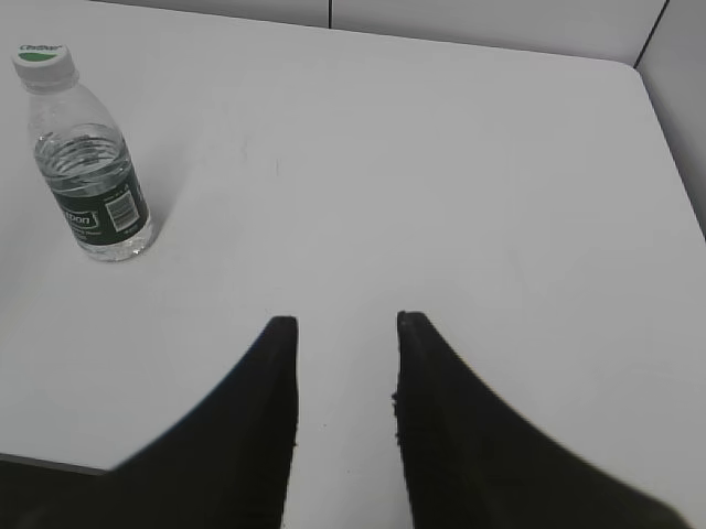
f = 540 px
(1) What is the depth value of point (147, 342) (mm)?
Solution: 387
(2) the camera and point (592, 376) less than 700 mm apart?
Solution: yes
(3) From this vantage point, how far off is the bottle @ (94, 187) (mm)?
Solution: 365
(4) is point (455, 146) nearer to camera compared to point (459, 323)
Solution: no
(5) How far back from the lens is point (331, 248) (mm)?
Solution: 453
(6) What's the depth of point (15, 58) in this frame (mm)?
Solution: 315
